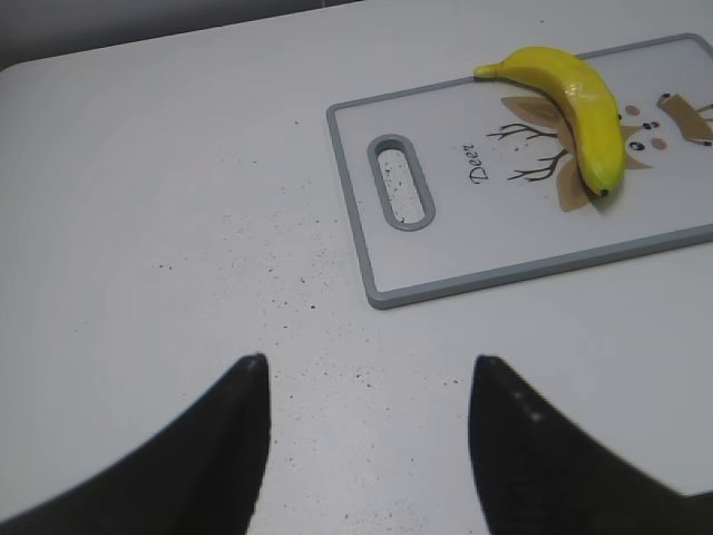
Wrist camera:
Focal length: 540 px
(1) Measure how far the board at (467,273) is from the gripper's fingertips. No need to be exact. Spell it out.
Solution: Twenty-eight centimetres.
